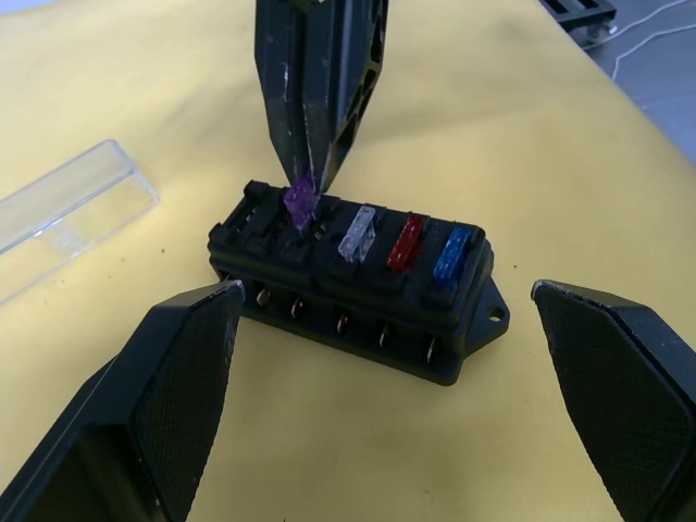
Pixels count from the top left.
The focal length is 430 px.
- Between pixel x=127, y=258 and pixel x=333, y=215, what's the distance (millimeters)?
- 104 millimeters.
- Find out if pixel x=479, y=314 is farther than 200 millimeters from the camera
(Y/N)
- N.
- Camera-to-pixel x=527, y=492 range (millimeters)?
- 114 millimeters.
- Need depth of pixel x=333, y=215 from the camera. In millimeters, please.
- 150 millimeters.
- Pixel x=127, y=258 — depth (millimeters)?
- 192 millimeters.
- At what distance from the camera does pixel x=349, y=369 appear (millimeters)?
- 148 millimeters.
